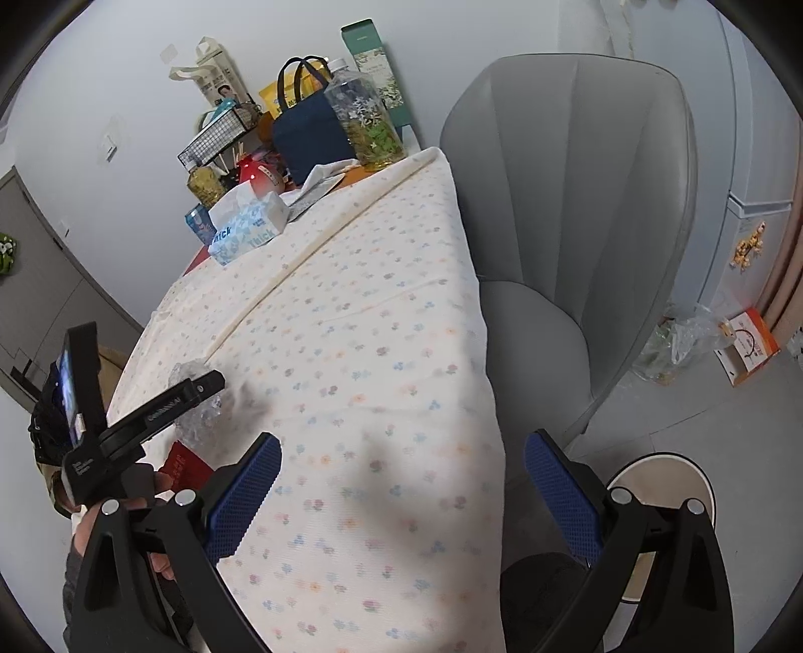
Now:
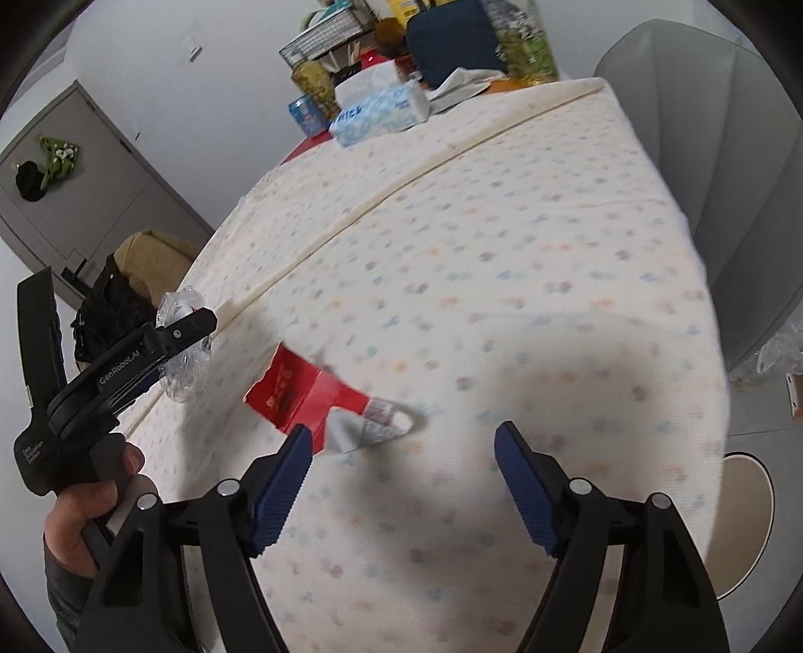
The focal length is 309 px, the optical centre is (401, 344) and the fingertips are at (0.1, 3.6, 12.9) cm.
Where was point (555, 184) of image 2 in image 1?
[352, 290]
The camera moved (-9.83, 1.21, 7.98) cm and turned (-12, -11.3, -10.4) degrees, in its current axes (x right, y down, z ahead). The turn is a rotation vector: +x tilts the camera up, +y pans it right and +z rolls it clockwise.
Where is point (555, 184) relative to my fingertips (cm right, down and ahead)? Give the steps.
Match in image 1: (352, 290)
Lens distortion: too large to triangulate
Estimated depth ≈ 19.8 cm
Right of the camera ≈ 12.2 cm
Down from the camera ≈ -12.7 cm
Offset = (right, down, depth) - fingertips = (12.2, -12.7, 19.8) - (0.1, 3.6, 12.9) = (12.1, -16.3, 6.9) cm
Is that point where the fingertips would close? no
